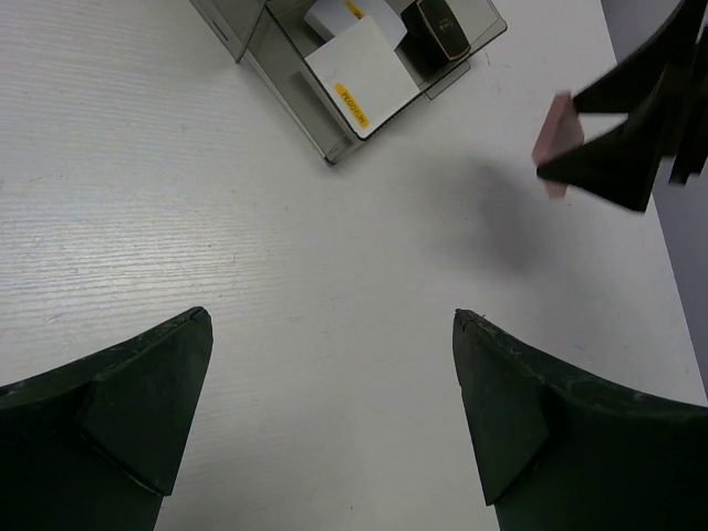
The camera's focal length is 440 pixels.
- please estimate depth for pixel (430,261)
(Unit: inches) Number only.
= 15.0
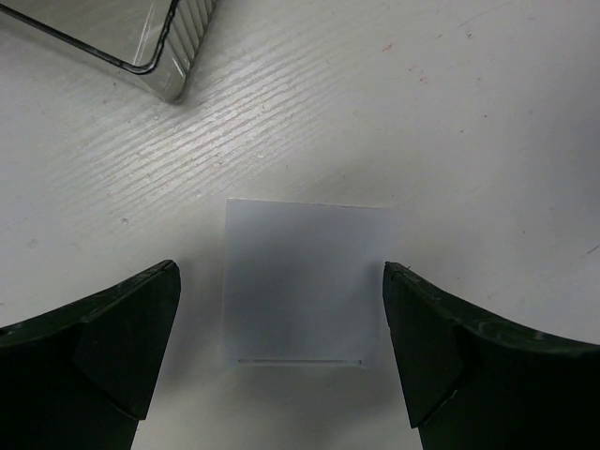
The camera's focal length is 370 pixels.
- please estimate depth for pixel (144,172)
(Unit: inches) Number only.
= 6.3
